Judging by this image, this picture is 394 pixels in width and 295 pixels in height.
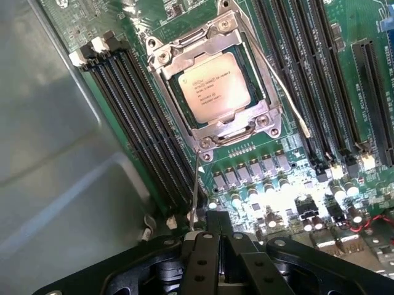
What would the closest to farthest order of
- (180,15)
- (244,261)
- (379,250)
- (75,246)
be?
(244,261) → (75,246) → (180,15) → (379,250)

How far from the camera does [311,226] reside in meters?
0.196

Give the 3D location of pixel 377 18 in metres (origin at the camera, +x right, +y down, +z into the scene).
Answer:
(0.110, -0.080, 0.146)

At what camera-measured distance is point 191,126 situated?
18.6cm

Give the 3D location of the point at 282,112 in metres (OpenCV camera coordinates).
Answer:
(0.062, -0.027, 0.174)

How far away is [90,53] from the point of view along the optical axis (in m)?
0.162

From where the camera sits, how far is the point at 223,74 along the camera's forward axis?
163 millimetres

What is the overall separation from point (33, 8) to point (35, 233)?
0.502 ft

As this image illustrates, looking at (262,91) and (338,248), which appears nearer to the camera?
(262,91)

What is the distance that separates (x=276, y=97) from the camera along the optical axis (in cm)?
17.0

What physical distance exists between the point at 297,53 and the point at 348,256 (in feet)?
0.535

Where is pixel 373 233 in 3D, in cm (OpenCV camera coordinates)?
(13.9, 6.6, 18.9)

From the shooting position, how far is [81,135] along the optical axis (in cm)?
16.8

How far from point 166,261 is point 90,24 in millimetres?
167

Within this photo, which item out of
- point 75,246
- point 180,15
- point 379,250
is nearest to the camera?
point 75,246

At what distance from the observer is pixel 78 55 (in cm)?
16.3

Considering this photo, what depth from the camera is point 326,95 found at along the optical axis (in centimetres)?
16.3

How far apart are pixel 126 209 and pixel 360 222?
18.6 centimetres

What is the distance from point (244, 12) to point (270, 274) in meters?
0.150

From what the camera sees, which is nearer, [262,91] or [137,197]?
[262,91]

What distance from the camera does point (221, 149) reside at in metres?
0.192

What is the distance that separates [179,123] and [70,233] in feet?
0.344

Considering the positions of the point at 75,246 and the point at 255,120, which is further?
the point at 255,120
